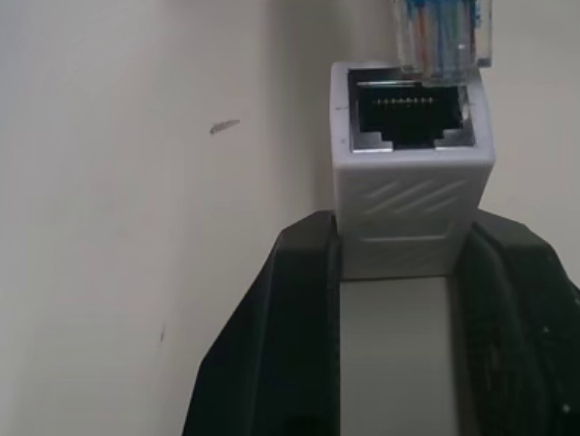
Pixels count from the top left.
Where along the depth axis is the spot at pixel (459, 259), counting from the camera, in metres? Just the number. 0.091
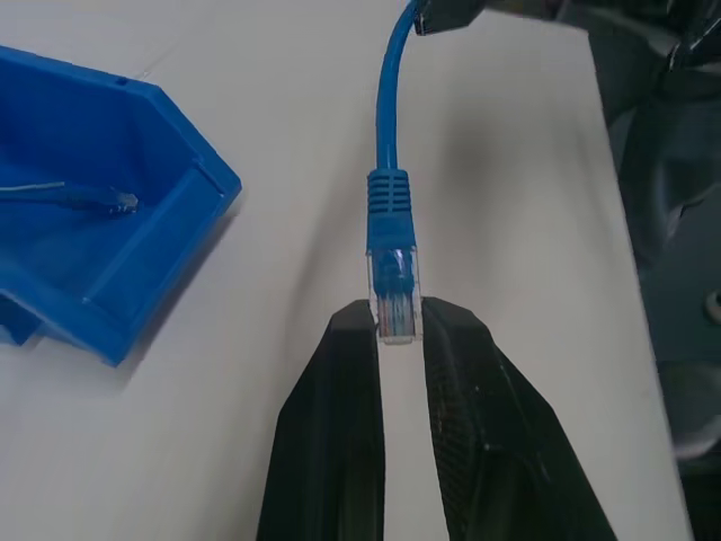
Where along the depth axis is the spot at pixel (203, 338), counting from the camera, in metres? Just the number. 0.218
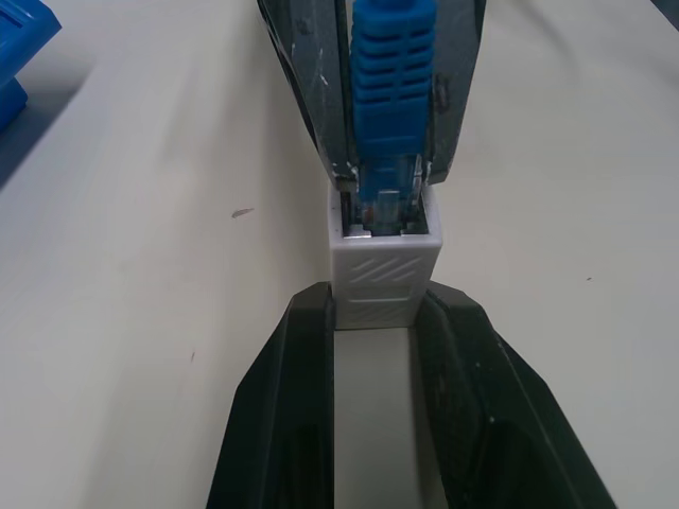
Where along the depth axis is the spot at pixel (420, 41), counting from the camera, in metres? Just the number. 0.057
